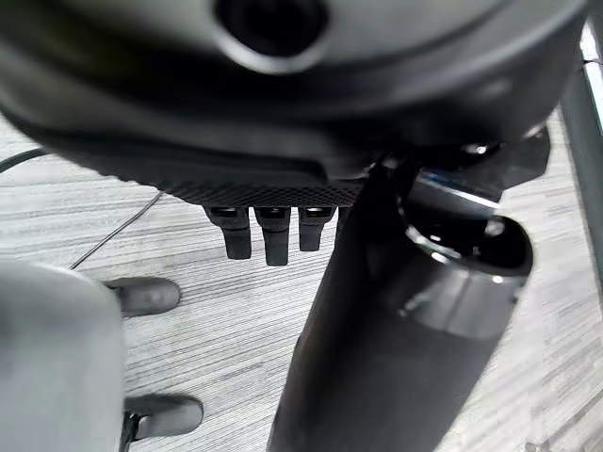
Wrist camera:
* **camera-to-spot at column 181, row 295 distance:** 527 millimetres
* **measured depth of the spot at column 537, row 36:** 46 millimetres
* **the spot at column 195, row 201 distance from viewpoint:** 91 millimetres
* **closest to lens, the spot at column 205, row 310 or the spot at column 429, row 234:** the spot at column 429, row 234
